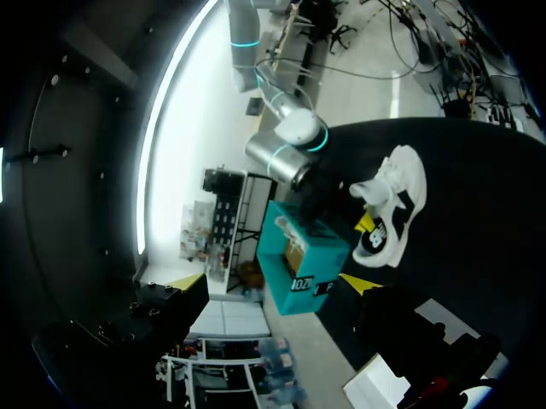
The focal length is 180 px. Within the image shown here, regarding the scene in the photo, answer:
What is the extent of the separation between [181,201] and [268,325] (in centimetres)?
276.4

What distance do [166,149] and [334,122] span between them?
2.73 metres

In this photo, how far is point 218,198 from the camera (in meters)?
2.80

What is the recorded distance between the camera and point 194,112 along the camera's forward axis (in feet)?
8.43

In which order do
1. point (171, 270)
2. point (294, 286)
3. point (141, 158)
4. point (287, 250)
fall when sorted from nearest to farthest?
1. point (294, 286)
2. point (287, 250)
3. point (141, 158)
4. point (171, 270)

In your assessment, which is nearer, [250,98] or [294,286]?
[294,286]

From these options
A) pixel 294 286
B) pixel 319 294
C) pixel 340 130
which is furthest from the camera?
pixel 340 130

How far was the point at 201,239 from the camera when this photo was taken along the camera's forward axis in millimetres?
3341

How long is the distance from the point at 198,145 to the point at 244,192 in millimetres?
1186

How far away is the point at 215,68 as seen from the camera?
2.38 m

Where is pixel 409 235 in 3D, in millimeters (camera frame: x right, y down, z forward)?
(309, 59, 322)

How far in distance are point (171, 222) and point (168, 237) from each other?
1.106ft

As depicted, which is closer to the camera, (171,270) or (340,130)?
(340,130)

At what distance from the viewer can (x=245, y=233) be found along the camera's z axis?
3543 mm

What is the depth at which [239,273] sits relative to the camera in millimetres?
3588

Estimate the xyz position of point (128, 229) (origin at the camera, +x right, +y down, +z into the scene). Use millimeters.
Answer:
(-2726, 375, 2547)

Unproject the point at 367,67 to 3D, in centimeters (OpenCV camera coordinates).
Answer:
(104.5, -159.5, 134.0)

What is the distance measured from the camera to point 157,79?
6.376ft

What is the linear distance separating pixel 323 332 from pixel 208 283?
2622 millimetres

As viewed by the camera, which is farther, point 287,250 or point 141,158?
point 141,158

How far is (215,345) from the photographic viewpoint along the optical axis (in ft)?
7.48

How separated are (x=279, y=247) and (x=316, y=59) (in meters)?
3.59

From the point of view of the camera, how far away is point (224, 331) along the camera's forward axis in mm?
2387
